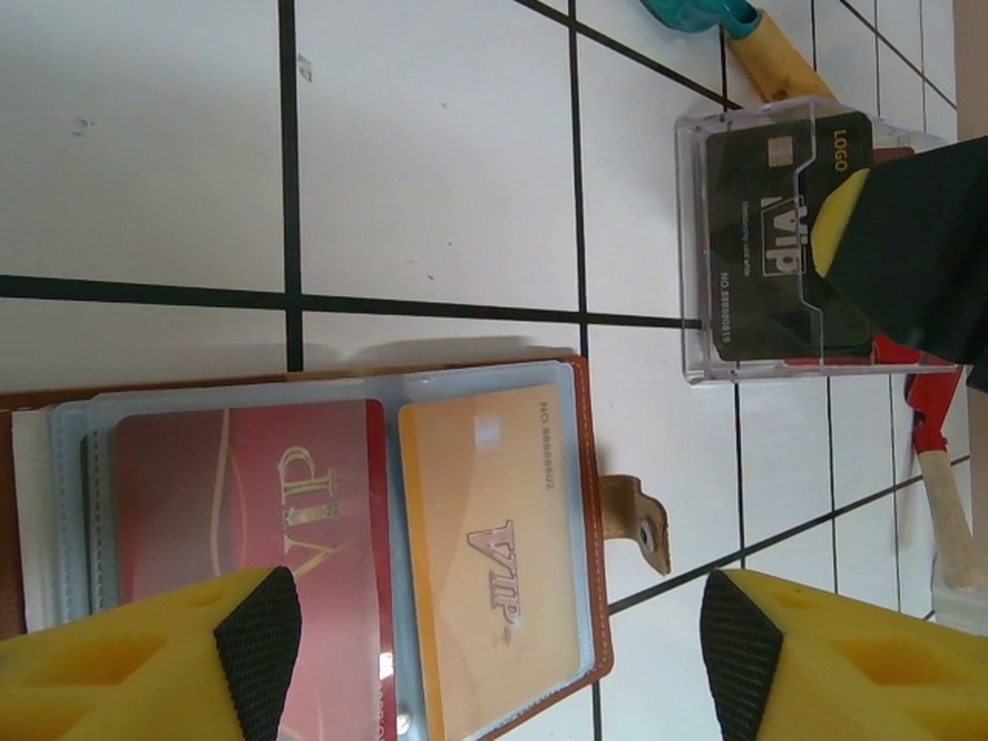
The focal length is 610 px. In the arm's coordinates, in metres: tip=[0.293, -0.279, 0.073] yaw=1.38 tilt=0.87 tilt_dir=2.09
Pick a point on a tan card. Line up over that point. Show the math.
Tan card: pixel (494, 525)
Going straight down, the gripper lands at: (340, 543)
Offset right in the image ≈ 0.045 m
Offset up in the image ≈ -0.001 m
Image right, in the arm's axes = (cos(yaw), sin(yaw)) = (cos(1.38), sin(1.38)) = (0.190, 0.982)
Image up, in the arm's axes = (-sin(yaw), cos(yaw)) = (-0.982, 0.190)
Move = offset right × image right + offset up × image up = 0.045 × (0.190, 0.982) + (-0.001) × (-0.982, 0.190) = (0.010, 0.044) m
New position = tip + move = (0.293, -0.279) + (0.010, 0.044) = (0.303, -0.235) m
Distance to move = √(0.010² + 0.044²) = 0.045 m
Lined up already (within 0.02 m)? 0.045 ≥ 0.02, so no
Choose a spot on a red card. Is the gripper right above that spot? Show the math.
Red card: pixel (247, 494)
Going straight down, the gripper lands at: (340, 543)
Offset right in the image ≈ -0.020 m
Offset up in the image ≈ 0.012 m
Image right, in the arm's axes = (cos(yaw), sin(yaw)) = (cos(1.38), sin(1.38)) = (0.190, 0.982)
Image up, in the arm's axes = (-sin(yaw), cos(yaw)) = (-0.982, 0.190)
Move = offset right × image right + offset up × image up = -0.020 × (0.190, 0.982) + 0.012 × (-0.982, 0.190) = (-0.016, -0.017) m
New position = tip + move = (0.293, -0.279) + (-0.016, -0.017) = (0.277, -0.296) m
Distance to move = √((-0.016)² + (-0.017)²) = 0.023 m
Lined up (within 0.02 m)? 0.023 ≥ 0.02, so no
